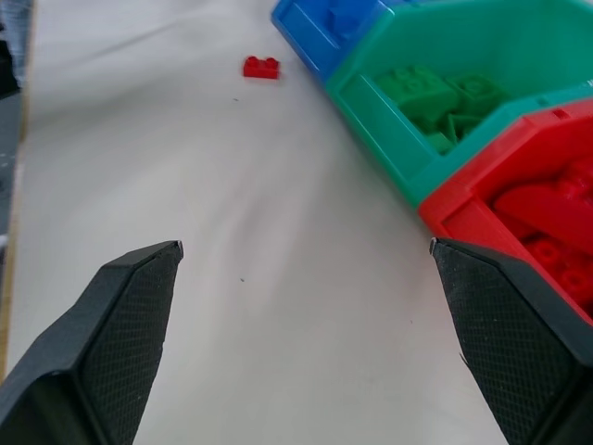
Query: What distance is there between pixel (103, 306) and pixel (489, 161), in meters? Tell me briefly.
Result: The Euclidean distance from pixel (103, 306) to pixel (489, 161) measures 0.162 meters.
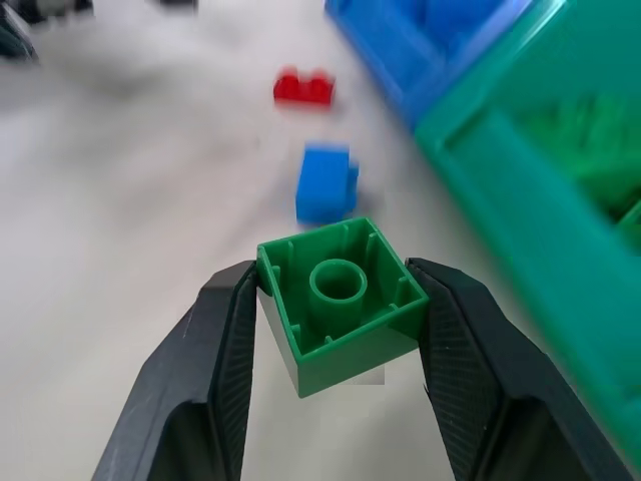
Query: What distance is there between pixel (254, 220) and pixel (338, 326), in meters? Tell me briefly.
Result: The Euclidean distance from pixel (254, 220) to pixel (338, 326) measures 0.094 meters.
